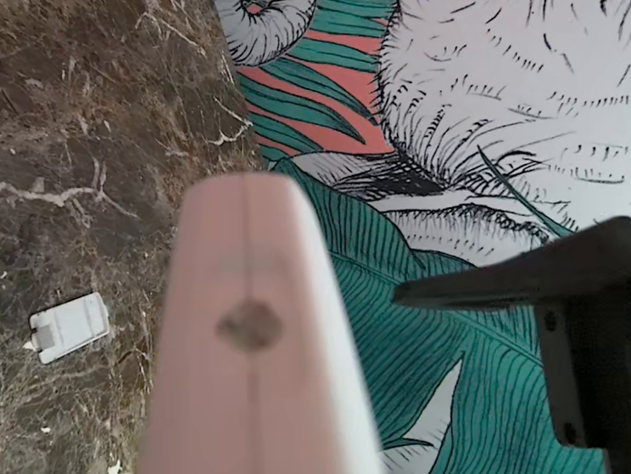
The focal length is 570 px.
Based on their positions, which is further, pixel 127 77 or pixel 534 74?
pixel 534 74

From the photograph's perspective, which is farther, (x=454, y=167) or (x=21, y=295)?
(x=454, y=167)

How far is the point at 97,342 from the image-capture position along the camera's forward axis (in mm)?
343

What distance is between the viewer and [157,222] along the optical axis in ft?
1.472

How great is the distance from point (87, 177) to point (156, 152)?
0.109 metres

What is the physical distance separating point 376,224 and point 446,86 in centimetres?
19.8

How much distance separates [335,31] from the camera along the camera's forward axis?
80.2 centimetres

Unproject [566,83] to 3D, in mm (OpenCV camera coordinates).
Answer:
(311, -183, 741)

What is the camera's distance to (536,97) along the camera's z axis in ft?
2.465

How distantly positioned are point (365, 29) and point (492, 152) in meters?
0.233

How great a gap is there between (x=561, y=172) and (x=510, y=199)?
67 millimetres

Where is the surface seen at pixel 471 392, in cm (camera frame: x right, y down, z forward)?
(20.3, 19.0, 81.0)

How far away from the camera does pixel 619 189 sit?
74.0cm

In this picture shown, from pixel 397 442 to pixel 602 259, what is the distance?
0.695 m

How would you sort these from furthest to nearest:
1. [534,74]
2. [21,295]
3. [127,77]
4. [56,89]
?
[534,74], [127,77], [56,89], [21,295]

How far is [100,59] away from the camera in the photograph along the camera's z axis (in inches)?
16.95

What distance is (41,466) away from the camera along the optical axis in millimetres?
279

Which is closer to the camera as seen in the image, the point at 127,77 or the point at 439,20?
the point at 127,77

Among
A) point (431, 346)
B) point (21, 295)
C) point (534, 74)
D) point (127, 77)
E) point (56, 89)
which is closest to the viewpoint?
point (21, 295)

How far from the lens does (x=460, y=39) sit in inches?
30.13

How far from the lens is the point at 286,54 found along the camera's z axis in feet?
2.694

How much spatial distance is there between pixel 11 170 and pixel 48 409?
0.407 ft

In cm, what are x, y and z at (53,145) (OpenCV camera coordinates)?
(-17.0, -5.6, 35.0)
